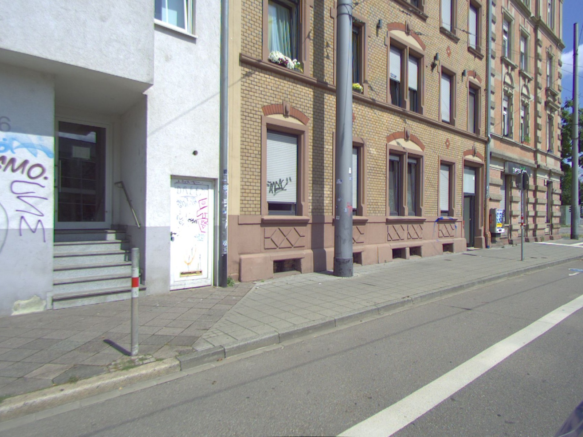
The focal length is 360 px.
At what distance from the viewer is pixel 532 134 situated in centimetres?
1846

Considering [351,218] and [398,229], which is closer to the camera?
[351,218]

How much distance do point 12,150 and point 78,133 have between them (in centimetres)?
555

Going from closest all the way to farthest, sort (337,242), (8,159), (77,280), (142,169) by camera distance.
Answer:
(8,159), (77,280), (142,169), (337,242)

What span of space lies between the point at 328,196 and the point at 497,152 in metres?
10.2

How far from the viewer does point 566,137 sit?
25638mm

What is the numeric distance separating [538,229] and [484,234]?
21.2 ft

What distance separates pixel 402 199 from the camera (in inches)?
451

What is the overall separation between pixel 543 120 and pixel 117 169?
21205 mm

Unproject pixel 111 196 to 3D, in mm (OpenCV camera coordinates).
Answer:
(-3818, -443, 7896)

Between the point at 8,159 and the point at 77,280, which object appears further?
the point at 77,280

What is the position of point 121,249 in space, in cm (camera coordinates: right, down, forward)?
(-317, 56, 697)

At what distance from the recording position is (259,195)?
7967mm

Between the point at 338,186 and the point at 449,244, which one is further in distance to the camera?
the point at 449,244

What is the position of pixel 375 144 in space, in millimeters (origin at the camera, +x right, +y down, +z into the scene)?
(2452, -2060, 10372)

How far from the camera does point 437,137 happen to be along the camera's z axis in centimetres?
1254

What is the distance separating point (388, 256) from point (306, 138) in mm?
4389

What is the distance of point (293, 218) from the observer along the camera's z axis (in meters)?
8.39

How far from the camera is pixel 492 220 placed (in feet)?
50.2

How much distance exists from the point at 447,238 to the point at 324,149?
260 inches

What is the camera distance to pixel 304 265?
8666 millimetres

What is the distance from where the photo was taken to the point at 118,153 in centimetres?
787

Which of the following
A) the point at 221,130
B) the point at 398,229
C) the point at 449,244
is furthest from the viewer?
the point at 449,244
